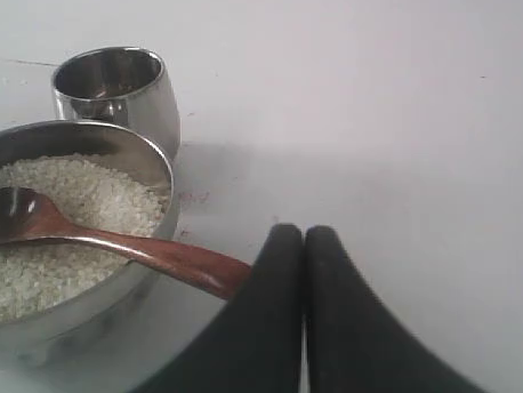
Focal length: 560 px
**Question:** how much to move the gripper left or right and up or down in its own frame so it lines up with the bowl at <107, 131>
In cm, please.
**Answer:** Left 10.8 centimeters, then down 5.1 centimeters.

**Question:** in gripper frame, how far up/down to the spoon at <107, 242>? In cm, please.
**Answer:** Down 6.1 centimeters.

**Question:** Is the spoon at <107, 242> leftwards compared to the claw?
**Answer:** Yep.

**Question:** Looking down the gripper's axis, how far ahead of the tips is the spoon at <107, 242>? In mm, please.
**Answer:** 104 millimeters.

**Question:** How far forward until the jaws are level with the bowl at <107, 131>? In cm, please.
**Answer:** 20.3 centimeters.

